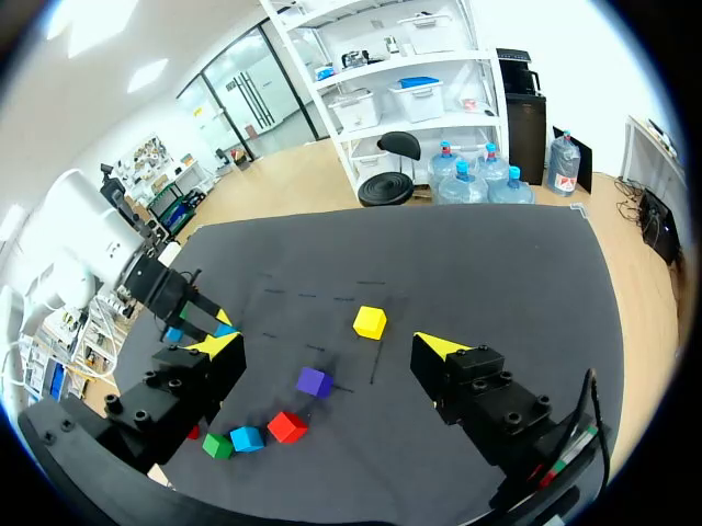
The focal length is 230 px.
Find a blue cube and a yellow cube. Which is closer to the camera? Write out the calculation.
Blue cube: pixel (247, 441), depth ≈ 20.5 cm
Yellow cube: pixel (371, 320), depth ≈ 27.4 cm
Comparison: 20.5 < 27.4
Closer to the camera: blue cube
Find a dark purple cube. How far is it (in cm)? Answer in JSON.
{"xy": [313, 382], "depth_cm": 24.0}
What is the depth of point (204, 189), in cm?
402.6
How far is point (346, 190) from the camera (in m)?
2.15
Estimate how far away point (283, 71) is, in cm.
254.8
